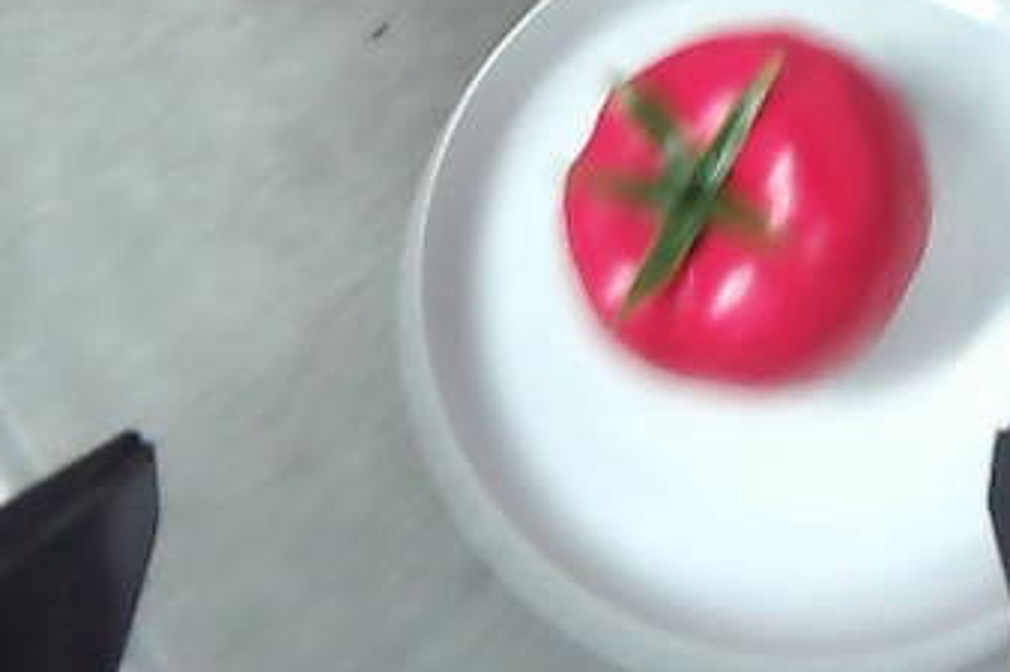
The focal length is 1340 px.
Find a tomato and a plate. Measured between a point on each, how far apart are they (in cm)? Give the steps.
Tomato: pixel (745, 189), depth ≈ 27.7 cm
Plate: pixel (760, 548), depth ≈ 30.5 cm
Offset in the image plane ≈ 8.2 cm
Depth offset = 30.5 - 27.7 = 2.8 cm
Total distance = √(offset in the image plane² + depth offset²) = √(8.2² + 2.8²) = 8.7 cm
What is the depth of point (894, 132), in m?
0.282
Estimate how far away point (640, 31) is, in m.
0.357
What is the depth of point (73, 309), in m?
0.390
